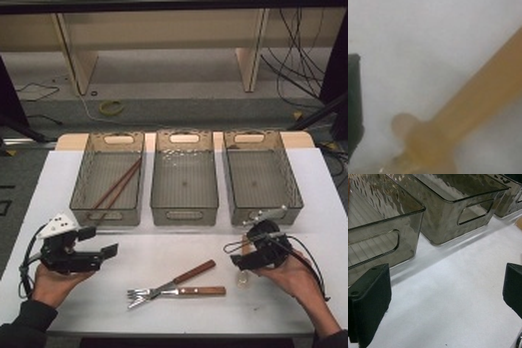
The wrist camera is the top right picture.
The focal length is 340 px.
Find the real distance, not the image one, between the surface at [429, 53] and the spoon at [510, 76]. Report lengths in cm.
3.2 centimetres

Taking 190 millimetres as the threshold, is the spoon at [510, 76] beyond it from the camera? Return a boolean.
False

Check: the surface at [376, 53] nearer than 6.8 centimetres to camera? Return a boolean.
False

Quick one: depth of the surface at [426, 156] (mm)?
108 millimetres

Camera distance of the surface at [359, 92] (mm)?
97 millimetres

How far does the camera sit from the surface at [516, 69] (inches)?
4.4 inches

